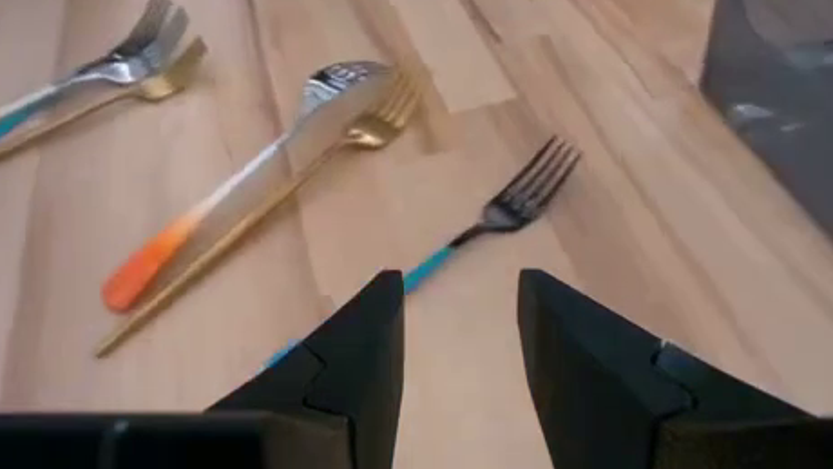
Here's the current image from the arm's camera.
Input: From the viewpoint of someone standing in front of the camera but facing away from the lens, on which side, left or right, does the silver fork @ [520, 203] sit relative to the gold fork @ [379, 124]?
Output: right
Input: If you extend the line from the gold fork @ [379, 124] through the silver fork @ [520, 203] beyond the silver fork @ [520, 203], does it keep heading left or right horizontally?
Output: right
